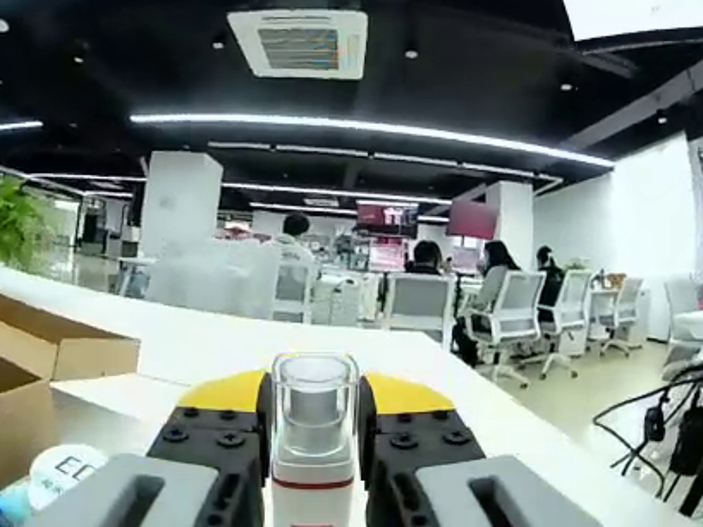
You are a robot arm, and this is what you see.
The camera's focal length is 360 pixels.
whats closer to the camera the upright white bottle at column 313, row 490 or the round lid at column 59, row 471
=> The upright white bottle, I think.
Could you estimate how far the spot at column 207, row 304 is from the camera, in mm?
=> Close to 1183 mm.
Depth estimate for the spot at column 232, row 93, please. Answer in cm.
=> Depth: 318.9 cm.
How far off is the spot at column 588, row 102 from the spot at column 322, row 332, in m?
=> Around 3.567 m.
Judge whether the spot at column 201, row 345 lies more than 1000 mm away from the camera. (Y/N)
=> N
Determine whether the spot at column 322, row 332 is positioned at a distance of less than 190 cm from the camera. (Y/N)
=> Y
